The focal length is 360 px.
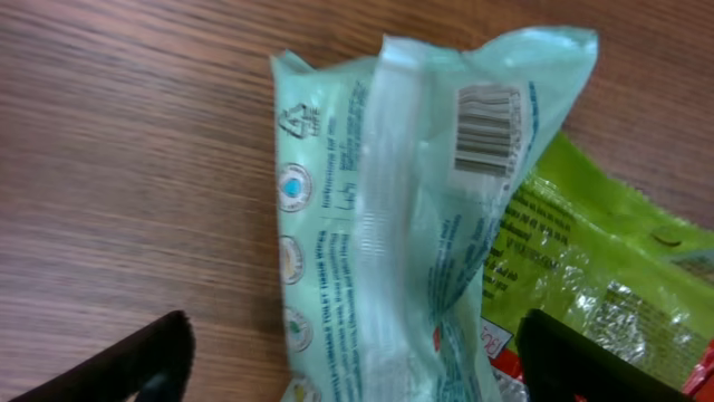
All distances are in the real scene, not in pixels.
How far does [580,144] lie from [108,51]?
0.161m

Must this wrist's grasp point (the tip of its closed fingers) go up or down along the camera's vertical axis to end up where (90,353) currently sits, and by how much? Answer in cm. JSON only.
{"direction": "down", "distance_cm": 2.1}

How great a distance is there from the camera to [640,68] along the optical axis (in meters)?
0.128

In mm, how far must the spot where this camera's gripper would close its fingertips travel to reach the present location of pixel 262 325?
53

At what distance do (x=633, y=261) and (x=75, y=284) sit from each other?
0.651 ft

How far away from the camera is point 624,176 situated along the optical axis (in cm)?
13.7

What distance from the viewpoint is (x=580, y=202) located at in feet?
0.424

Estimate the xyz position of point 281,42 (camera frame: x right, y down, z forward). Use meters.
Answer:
(-0.024, -0.050, 0.114)

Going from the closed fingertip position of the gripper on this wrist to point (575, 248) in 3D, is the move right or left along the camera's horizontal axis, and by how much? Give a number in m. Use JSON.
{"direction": "right", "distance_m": 0.078}

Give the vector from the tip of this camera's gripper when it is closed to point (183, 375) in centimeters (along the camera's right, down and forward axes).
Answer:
(-4.3, 1.0, -0.5)

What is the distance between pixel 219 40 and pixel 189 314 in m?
0.094

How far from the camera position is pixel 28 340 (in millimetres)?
126

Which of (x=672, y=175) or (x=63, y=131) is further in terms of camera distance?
(x=672, y=175)

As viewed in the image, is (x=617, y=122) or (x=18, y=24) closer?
(x=18, y=24)

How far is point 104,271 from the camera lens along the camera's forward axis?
0.123 metres

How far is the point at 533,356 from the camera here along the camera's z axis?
8.7cm

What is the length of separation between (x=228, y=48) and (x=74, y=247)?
0.276ft

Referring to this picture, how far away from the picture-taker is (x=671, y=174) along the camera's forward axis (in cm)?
13.8

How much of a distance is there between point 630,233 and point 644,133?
3.8 cm

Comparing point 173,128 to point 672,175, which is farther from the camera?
point 672,175

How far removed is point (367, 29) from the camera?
0.116 m

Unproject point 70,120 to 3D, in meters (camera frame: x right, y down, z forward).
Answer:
(-0.090, -0.026, 0.112)

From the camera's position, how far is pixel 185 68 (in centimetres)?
11.2

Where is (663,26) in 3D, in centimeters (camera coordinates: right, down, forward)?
(10.7, -6.2, 12.6)

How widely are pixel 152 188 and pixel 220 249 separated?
3.0 cm
